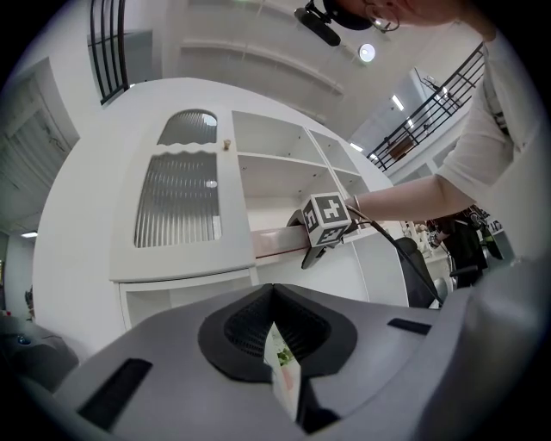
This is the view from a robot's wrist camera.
The spot at x=203, y=228 and the spot at x=297, y=234: how much farther off is the second one? [inches] Tell me briefly.
Answer:
by 3.0 inches
Check: the spot at x=346, y=116 nearer than 300 inches to camera? Write 1 for yes and 0 for no.
Answer:
1
How far is the spot at x=352, y=306 from me, looking through this camera? [inches] Tell me briefly.
Answer:
About 2.5 inches.
Could you check which is nearer to the camera, the spot at x=203, y=282 or the spot at x=296, y=277? Tell me briefly.
Answer:
It's the spot at x=203, y=282.
